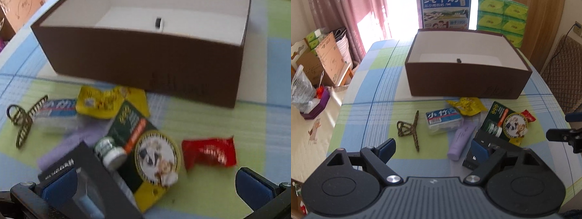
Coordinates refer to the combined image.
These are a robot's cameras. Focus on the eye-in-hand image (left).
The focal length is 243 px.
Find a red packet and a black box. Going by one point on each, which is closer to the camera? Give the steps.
Red packet: at (209, 153), depth ≈ 27.9 cm
Black box: at (99, 195), depth ≈ 25.0 cm
Depths: 25.0 < 27.9
Answer: black box
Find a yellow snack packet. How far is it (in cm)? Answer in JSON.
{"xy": [109, 99], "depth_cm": 36.7}
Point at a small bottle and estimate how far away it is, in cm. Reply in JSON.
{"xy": [115, 156], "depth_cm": 27.8}
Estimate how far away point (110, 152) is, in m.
0.281
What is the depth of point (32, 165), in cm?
33.9
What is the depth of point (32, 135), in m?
0.376
